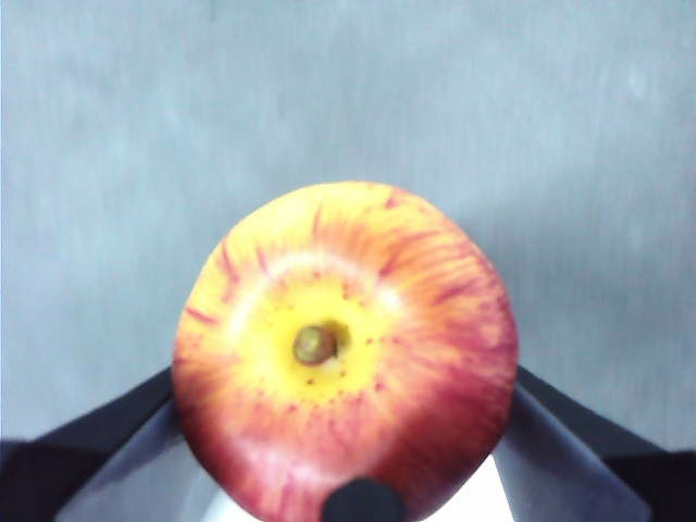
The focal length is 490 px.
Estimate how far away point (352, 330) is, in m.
0.092
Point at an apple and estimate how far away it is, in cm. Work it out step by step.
Location: (346, 343)
Opposite edges: (173, 354), (516, 347)
Span in pixels = √((516 - 173)² + (354 - 347)²) = 343 px
Actual span ≈ 7.1 cm
Distance = focal length · actual span / span in pixels = 490 · 7.1 / 343 = 10.1 cm
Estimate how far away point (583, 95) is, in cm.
27.4
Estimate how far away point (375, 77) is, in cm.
27.2
